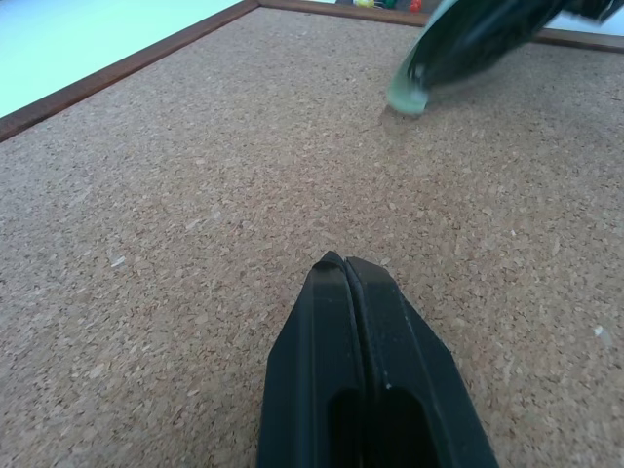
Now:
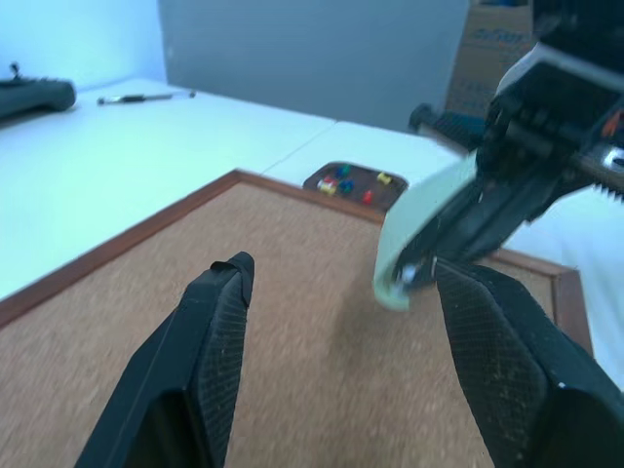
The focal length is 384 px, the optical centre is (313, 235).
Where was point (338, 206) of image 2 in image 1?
[378, 15]
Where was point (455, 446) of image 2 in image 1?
[530, 228]
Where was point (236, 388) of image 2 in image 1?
on the gripper
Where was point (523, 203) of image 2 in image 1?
moved
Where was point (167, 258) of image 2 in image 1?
[173, 77]
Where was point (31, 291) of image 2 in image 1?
[26, 113]
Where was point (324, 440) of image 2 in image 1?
[354, 225]
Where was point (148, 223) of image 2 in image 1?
[153, 49]
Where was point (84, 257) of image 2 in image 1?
[82, 82]
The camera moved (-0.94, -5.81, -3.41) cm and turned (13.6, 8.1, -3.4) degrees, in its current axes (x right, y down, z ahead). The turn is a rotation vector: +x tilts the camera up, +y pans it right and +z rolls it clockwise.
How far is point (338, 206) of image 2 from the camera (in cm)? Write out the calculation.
Match in image 1: (378, 15)
Lens distortion: small
Without the rotation = (378, 15) rotated by (-13.6, -8.1, 3.4) degrees = (328, 128)
Shift in y = 128 - 206 = -78 px
Pixels from centre = 128 - 235 = -107 px
Depth = (focal length × move down - pixels from centre × move ahead) / shift = (384 × (-5.81) - (-107) × (-3.41)) / (-78) = (-2231.04 - 364.87) / (-78) = -2595.91 / (-78) = 33.3 cm
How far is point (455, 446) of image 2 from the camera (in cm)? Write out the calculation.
Match in image 1: (530, 228)
Lens distortion: small
Without the rotation = (530, 228) rotated by (-13.6, -8.1, 3.4) degrees = (465, 329)
Shift in y = 329 - 446 = -117 px
Pixels from centre = 329 - 235 = 94 px
Depth = (focal length × move down - pixels from centre × move ahead) / shift = (384 × (-5.81) - 94 × (-3.41)) / (-117) = (-2231.04 - (-320.54)) / (-117) = -1910.5 / (-117) = 16.3 cm
